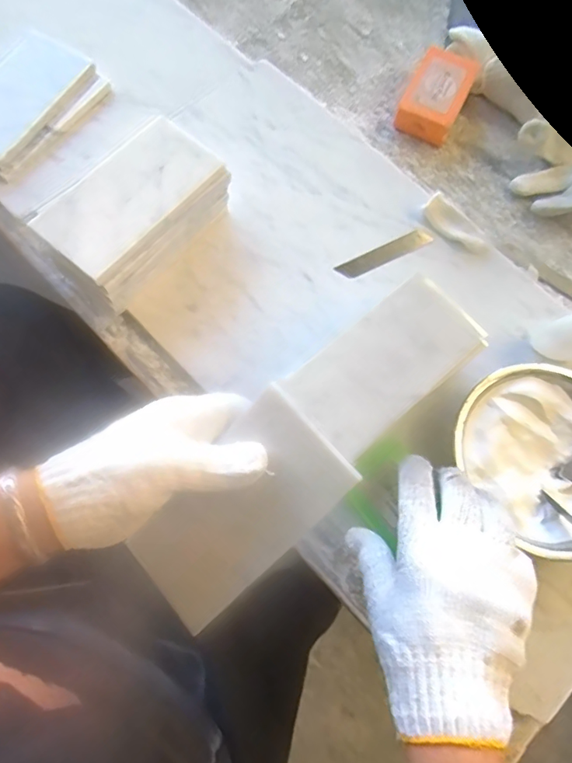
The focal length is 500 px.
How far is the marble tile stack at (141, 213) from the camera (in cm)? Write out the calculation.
Edges: (72, 277), (204, 147)
Real size ≈ 16.7 cm
Size in pixels = √((204 − 72)² + (277 − 147)²) = 185 px
Distance = focal length × real size ÷ size in pixels = 500 × 16.7 ÷ 185 = 45.1 cm
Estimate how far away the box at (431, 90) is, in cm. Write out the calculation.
Edges: (455, 53), (414, 137)
Real size ≈ 10.3 cm
Size in pixels = √((455 − 414)² + (137 − 53)²) = 93 px
Distance = focal length × real size ÷ size in pixels = 500 × 10.3 ÷ 93 = 55.4 cm
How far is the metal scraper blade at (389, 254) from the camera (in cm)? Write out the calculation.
Edges: (341, 274), (429, 234)
Real size ≈ 9.6 cm
Size in pixels = √((429 − 341)² + (274 − 234)²) = 97 px
Distance = focal length × real size ÷ size in pixels = 500 × 9.6 ÷ 97 = 49.5 cm
